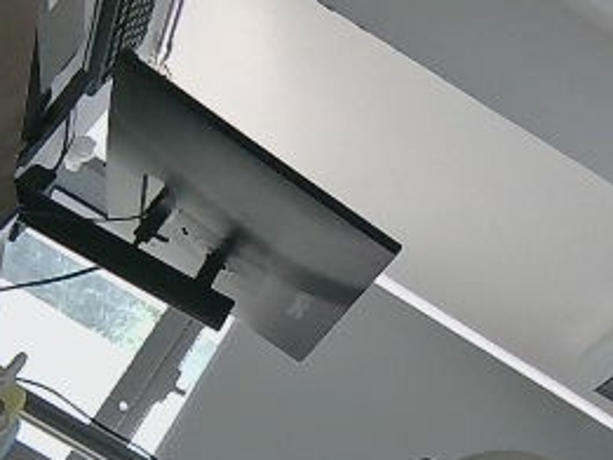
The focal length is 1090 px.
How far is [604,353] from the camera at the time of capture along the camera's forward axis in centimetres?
269.6

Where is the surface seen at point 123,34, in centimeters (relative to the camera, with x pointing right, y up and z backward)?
(-23.8, 25.4, -146.6)

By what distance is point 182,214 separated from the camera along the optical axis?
1.222 metres

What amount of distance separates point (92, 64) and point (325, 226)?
21.21 inches

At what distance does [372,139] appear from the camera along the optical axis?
8.611ft

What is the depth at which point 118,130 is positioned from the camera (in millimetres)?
1144

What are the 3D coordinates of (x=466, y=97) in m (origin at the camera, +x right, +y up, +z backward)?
(0.348, 0.287, -2.397)

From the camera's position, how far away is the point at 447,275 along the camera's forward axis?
112.80 inches

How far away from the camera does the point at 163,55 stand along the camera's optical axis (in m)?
1.738

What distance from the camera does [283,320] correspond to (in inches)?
53.13

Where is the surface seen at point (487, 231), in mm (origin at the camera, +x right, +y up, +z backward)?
(443, -3, -2670)

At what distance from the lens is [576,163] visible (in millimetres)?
2386

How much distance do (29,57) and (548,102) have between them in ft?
5.629

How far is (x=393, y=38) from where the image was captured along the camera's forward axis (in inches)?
94.58

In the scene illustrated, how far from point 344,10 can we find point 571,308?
951 mm
